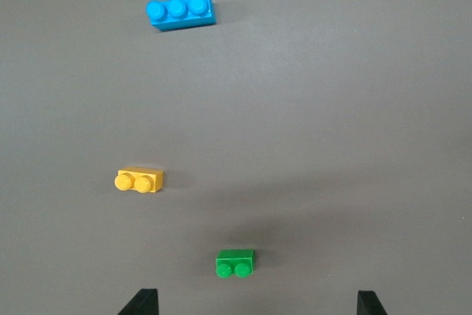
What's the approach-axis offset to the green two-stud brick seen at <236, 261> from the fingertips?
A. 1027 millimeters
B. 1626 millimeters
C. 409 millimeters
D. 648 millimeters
C. 409 millimeters
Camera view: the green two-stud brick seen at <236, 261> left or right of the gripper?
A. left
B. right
A. left
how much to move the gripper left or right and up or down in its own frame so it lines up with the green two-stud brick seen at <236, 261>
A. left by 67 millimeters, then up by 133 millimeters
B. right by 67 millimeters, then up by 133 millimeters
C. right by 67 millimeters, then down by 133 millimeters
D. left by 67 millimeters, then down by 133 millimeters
D. left by 67 millimeters, then down by 133 millimeters
